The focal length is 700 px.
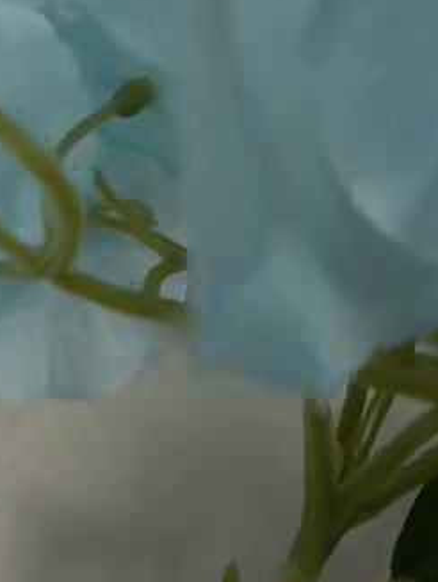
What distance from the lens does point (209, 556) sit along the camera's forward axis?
0.127 metres

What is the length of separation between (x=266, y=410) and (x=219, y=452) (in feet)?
0.037

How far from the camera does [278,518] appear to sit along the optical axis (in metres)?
0.127

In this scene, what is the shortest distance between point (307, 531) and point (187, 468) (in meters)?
0.024

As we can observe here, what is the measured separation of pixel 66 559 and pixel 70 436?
23 millimetres

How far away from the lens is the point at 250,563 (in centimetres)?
12.7

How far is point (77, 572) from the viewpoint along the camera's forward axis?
0.415ft

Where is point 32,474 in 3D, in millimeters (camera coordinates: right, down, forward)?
(-34, 33, 126)

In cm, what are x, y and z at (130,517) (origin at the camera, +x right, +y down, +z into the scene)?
(-1.6, 4.1, 12.6)

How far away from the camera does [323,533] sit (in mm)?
126

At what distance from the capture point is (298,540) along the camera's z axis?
0.127 meters

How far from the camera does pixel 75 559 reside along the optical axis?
0.414 feet

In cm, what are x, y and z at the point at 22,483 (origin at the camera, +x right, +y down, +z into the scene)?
(-3.5, 3.5, 12.6)

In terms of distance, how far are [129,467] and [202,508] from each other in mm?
15

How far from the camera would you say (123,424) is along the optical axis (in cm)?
12.6

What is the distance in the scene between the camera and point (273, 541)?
12.7 centimetres

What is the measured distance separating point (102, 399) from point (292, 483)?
0.123ft

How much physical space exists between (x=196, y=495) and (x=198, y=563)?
0.041ft
